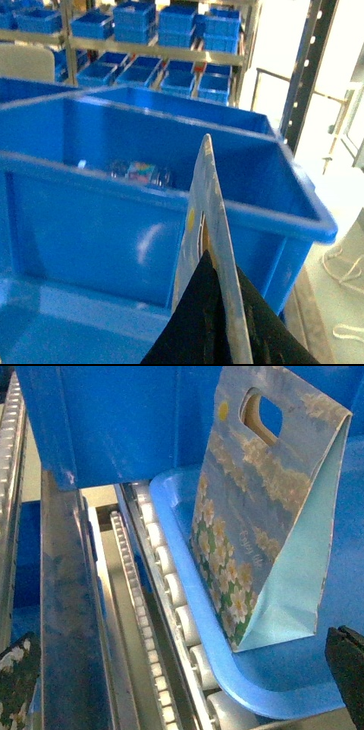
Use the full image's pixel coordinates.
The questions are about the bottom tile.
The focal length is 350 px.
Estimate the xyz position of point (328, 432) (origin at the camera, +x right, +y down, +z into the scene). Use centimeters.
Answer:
(5.8, -4.6, 14.4)

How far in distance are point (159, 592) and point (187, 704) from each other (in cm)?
9.1

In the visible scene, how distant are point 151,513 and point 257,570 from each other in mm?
165

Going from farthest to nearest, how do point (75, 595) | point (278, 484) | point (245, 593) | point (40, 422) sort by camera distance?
point (40, 422), point (75, 595), point (245, 593), point (278, 484)

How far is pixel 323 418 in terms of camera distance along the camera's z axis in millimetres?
147

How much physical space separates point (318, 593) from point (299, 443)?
0.093 meters

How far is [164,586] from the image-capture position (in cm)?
28.7

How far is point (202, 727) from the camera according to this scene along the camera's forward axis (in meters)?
0.203

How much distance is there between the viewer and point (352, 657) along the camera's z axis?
9.2 cm

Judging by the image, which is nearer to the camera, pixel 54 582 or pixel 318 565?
pixel 318 565

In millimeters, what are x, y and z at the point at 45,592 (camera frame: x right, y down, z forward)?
(-101, 33, 250)

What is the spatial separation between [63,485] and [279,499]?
0.240 meters

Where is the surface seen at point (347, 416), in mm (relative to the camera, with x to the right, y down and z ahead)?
(62, -50, 138)

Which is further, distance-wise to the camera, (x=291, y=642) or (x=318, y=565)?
(x=291, y=642)

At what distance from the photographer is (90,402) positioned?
0.300 meters

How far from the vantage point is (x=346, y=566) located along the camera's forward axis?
30.1 cm

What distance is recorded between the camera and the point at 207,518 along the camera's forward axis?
264 millimetres

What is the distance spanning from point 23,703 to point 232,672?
5.29 inches

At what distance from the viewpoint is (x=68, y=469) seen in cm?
33.5

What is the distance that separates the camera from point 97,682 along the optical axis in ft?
0.643

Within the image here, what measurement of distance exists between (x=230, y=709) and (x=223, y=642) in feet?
0.129

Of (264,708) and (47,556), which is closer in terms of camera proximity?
(264,708)

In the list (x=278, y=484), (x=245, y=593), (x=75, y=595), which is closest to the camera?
(x=278, y=484)
